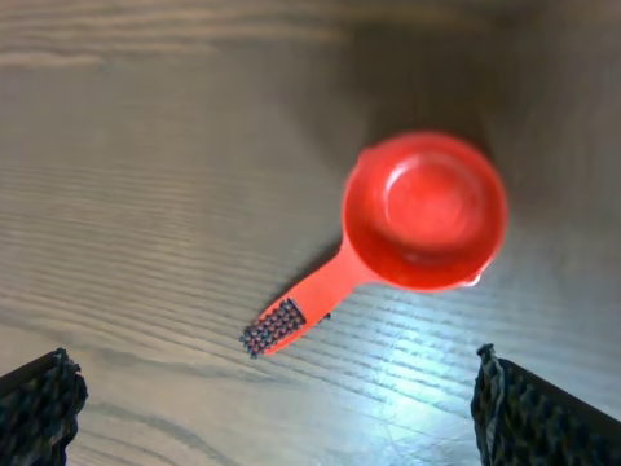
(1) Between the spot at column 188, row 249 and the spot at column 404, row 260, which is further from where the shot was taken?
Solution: The spot at column 188, row 249 is the farther one.
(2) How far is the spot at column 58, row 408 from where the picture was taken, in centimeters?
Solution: The depth is 8.6 centimetres.
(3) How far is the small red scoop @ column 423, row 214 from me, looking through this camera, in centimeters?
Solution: Maybe 19.2 centimetres.
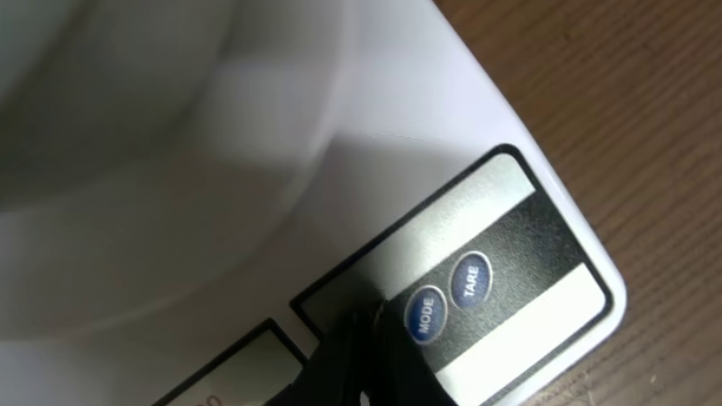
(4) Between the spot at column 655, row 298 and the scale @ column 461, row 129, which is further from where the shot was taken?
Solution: The spot at column 655, row 298 is the farther one.
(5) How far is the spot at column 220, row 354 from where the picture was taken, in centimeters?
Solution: The depth is 9.4 centimetres.
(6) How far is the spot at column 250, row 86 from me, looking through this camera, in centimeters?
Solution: Maybe 8.6 centimetres.
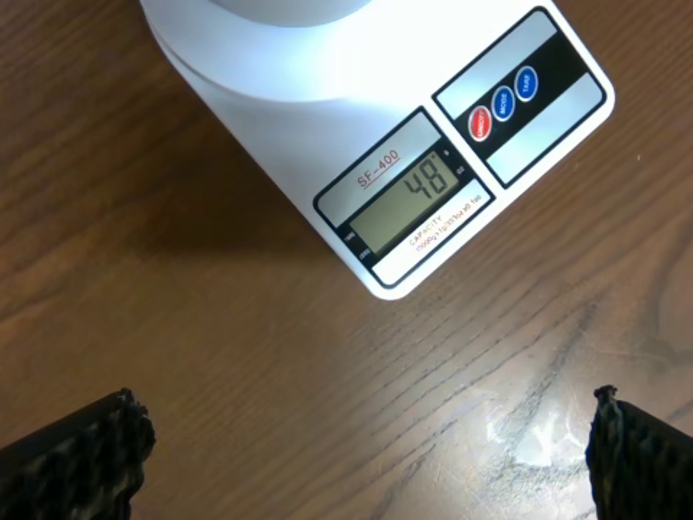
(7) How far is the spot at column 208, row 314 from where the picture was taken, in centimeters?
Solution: The depth is 23.7 centimetres.
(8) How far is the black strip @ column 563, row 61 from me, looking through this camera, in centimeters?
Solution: Maybe 21.3 centimetres.
